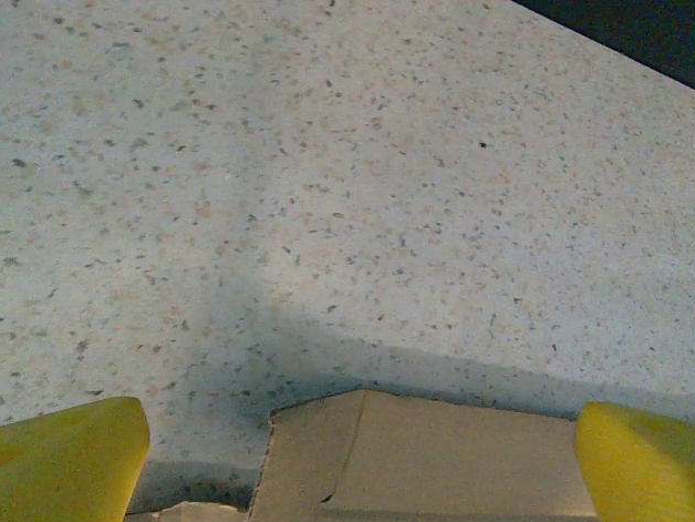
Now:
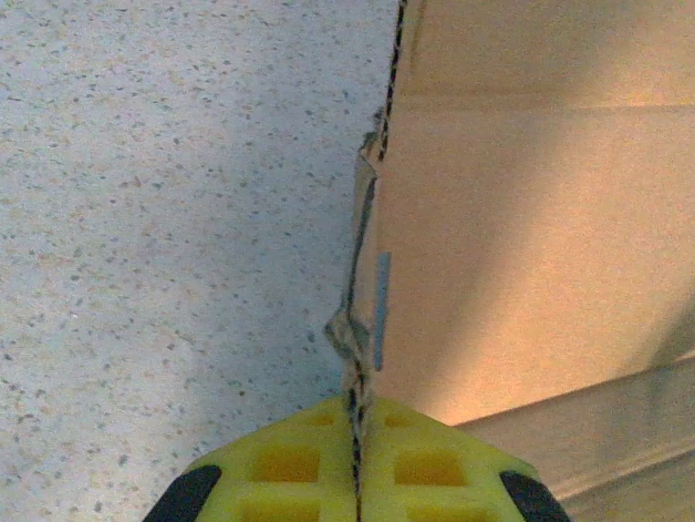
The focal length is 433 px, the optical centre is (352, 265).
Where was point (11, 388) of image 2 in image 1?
out of view
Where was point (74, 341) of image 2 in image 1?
out of view
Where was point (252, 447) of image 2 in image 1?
on the gripper
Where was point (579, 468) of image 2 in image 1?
out of view
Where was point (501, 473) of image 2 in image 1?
on the gripper
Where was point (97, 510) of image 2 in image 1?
out of view
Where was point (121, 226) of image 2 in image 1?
out of view
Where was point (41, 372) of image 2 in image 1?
out of view
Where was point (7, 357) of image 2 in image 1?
out of view
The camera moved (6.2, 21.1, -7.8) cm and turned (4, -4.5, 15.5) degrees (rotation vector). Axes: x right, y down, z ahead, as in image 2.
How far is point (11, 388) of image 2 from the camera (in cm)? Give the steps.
In image 1: out of view, so can't triangulate
Depth by eye ≈ 17.5 cm
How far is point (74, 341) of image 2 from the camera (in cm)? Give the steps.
In image 1: out of view, so can't triangulate
Depth by eye ≈ 18.5 cm
